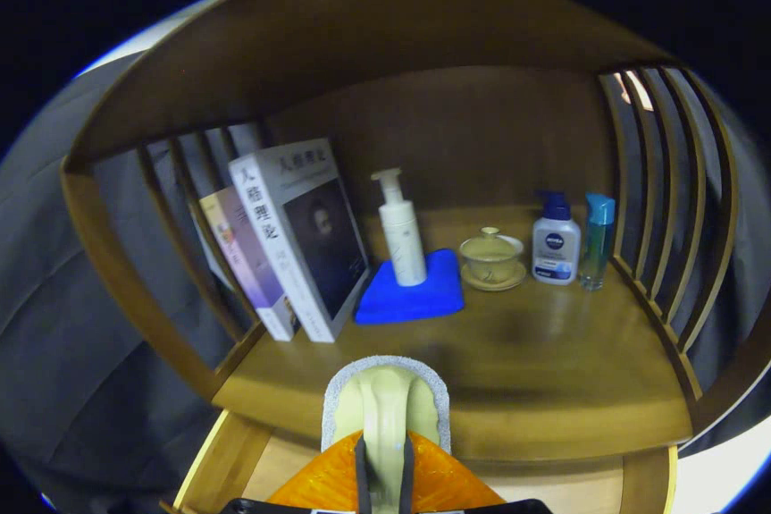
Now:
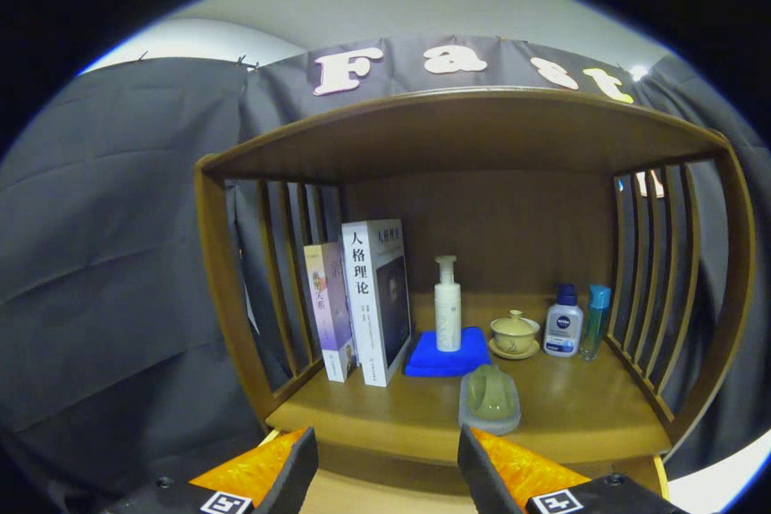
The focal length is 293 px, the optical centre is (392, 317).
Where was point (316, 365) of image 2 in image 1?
[260, 324]
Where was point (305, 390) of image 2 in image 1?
[252, 357]
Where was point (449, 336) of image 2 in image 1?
[408, 267]
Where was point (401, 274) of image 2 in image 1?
[337, 201]
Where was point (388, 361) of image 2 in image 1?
[330, 311]
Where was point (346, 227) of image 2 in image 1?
[233, 165]
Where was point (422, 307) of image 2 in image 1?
[376, 233]
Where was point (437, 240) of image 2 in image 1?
[383, 153]
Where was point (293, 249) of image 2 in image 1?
[198, 205]
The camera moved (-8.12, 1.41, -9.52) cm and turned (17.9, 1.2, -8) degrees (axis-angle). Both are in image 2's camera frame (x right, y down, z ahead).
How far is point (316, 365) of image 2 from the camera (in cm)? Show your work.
In image 1: (260, 324)
Lens distortion: too large to triangulate
Estimated depth ≈ 48.1 cm
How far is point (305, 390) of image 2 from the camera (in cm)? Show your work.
In image 1: (252, 357)
Lens distortion: too large to triangulate
Estimated depth ≈ 42.9 cm
